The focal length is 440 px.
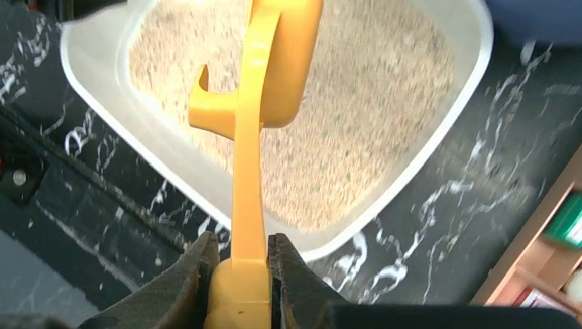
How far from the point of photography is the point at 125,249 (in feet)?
1.63

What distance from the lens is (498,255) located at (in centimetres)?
40.7

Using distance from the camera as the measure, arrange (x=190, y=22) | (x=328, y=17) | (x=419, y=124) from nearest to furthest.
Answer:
(x=419, y=124)
(x=328, y=17)
(x=190, y=22)

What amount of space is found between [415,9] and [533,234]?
222mm

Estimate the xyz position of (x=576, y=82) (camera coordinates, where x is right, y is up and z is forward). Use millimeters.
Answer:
(250, 72, 401)

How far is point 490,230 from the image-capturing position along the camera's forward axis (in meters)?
0.41

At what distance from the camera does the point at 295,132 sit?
0.44 m

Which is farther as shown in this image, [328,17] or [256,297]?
[328,17]

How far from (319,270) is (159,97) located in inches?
10.12

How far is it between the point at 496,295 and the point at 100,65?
0.45 metres

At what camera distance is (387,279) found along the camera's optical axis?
1.403 feet

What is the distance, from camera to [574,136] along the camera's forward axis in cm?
39.9

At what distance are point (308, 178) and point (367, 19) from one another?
160 millimetres

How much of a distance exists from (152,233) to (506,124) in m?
0.38

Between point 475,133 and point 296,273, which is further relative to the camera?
point 475,133

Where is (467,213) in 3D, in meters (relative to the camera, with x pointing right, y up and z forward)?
(0.164, -0.046, 0.415)

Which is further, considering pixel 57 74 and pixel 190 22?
pixel 57 74

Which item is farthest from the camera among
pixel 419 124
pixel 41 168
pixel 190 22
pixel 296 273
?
pixel 41 168

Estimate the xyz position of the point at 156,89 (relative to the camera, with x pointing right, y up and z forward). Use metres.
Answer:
(-0.151, 0.084, 0.486)

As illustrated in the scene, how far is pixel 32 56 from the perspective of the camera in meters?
0.54

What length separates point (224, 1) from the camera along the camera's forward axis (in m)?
0.47

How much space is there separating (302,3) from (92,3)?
0.26 metres

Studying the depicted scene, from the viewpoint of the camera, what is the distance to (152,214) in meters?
0.49
